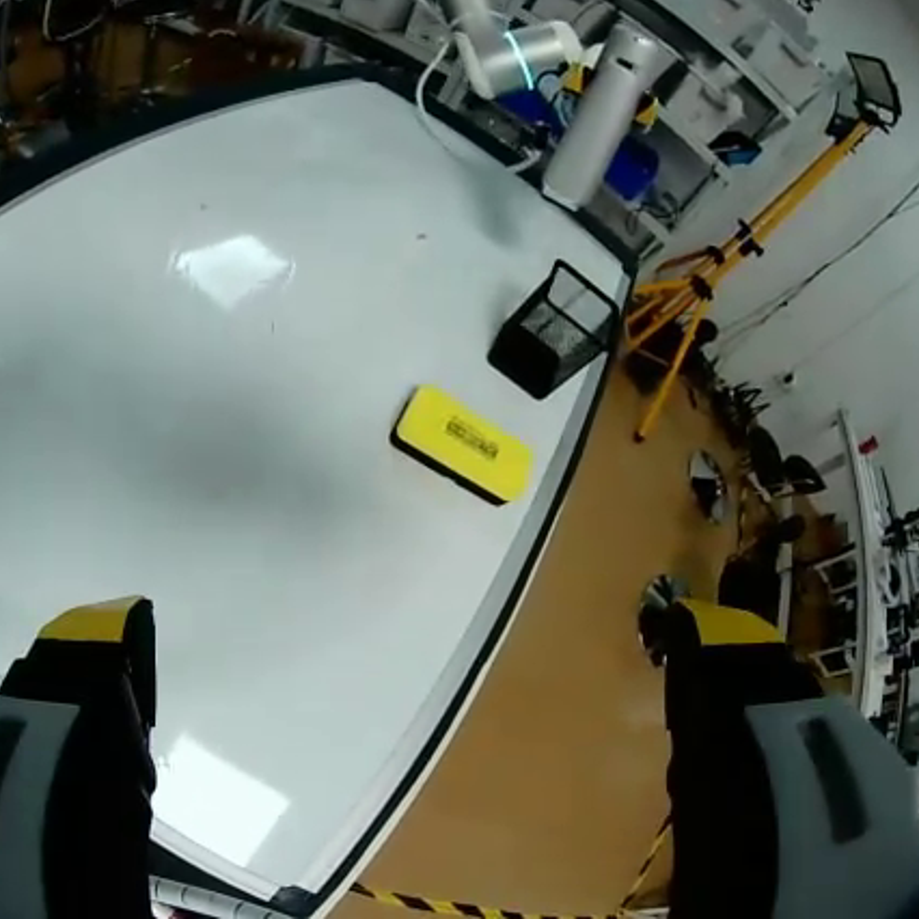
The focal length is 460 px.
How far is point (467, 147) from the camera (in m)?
0.653
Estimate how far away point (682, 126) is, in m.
1.268
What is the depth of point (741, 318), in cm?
208.9
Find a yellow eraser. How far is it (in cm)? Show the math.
Location: (439, 432)
Opposite edges: (403, 410), (526, 482)
Size in pixels = sqrt((526 - 403)**2 + (482 - 410)**2) = 143 px
True size ~ 11.2 cm
Depth = focal length * true size / size in pixels = 460 * 11.2 / 143 = 36.0 cm
